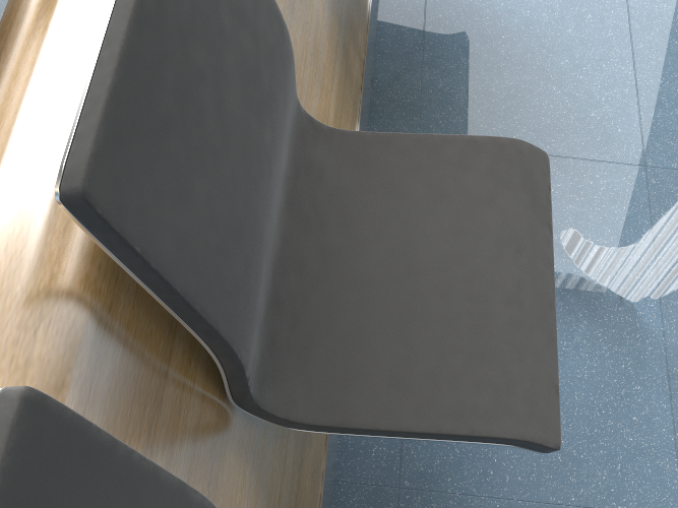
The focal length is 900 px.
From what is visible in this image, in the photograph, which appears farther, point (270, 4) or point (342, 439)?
point (342, 439)

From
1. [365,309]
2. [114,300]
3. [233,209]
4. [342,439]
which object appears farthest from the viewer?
[342,439]

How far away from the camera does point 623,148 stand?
1.94 m

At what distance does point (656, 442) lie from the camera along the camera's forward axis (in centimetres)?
162

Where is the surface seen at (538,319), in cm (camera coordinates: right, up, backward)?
(28, -9, -128)

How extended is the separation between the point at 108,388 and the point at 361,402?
42 cm

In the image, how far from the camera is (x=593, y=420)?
1.63 m

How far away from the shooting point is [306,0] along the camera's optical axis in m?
1.58

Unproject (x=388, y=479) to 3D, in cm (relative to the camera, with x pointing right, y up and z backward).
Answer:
(9, -38, -156)

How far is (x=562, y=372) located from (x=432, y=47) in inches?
32.0

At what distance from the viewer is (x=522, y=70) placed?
2.03 m

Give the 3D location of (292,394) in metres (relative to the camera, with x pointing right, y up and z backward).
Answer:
(-0.06, -0.19, -1.21)

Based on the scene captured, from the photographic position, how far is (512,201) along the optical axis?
1.36 m

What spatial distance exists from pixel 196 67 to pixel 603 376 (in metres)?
1.05

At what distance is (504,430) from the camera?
3.88ft

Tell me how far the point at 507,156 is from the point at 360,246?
279 mm

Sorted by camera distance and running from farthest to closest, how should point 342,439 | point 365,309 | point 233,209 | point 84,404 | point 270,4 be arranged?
point 342,439 → point 365,309 → point 270,4 → point 233,209 → point 84,404

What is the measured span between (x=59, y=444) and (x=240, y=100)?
19.8 inches

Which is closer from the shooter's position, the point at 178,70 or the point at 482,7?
the point at 178,70

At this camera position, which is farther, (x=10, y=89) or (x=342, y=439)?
(x=342, y=439)

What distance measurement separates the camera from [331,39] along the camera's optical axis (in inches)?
67.5

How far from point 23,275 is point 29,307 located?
0.03 metres

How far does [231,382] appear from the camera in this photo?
109cm
